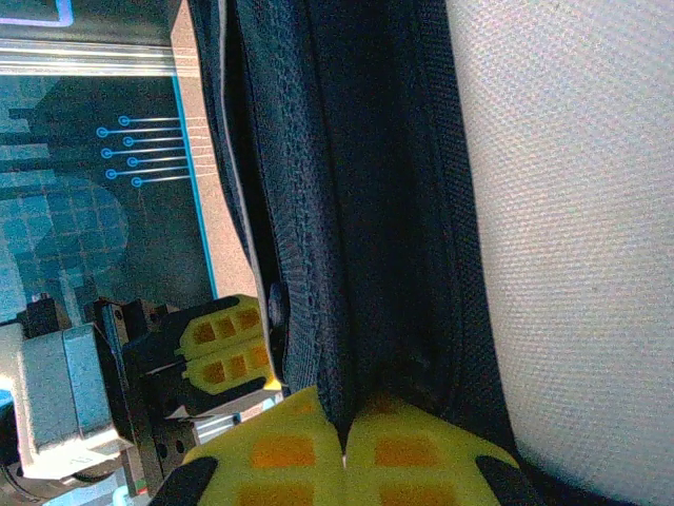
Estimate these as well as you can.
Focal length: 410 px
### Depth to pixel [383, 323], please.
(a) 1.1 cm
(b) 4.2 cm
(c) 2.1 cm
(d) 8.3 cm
(d) 8.3 cm

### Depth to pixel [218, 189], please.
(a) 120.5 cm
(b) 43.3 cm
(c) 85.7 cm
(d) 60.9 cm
(d) 60.9 cm

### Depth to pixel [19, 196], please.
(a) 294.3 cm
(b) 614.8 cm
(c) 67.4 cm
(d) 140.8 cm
(c) 67.4 cm

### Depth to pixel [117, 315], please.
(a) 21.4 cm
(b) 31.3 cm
(a) 21.4 cm

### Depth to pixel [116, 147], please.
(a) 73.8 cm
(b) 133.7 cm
(a) 73.8 cm

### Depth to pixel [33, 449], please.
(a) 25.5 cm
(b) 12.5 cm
(b) 12.5 cm

